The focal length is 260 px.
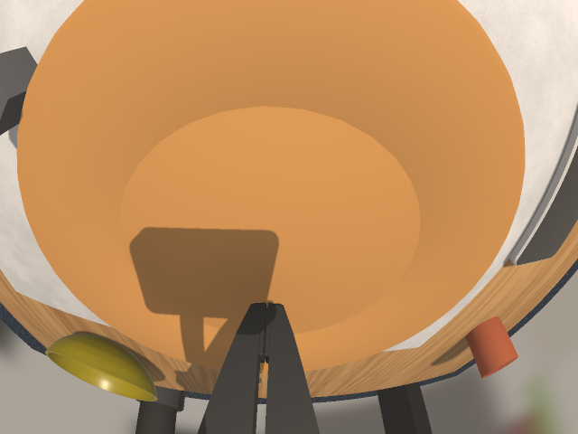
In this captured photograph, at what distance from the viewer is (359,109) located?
0.074 metres

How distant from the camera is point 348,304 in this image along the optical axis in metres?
0.144

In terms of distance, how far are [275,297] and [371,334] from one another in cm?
8.0

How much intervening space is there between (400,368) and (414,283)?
0.705 ft

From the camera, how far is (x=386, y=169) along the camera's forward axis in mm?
90

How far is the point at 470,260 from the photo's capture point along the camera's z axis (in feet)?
0.381

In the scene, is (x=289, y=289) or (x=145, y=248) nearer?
(x=145, y=248)

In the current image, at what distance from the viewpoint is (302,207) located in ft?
0.325

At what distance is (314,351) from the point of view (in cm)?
17.2

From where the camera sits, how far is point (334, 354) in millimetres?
175

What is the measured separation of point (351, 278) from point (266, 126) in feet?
0.288

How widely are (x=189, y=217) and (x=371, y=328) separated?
0.444ft

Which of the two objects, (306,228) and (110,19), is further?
(306,228)

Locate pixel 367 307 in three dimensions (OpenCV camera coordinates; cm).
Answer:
(4.9, 5.7, 14.9)

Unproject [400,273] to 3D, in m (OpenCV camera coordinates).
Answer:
(0.061, 0.031, 0.130)

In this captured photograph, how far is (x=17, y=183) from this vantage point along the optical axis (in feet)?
0.272

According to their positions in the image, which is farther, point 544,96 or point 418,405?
point 418,405
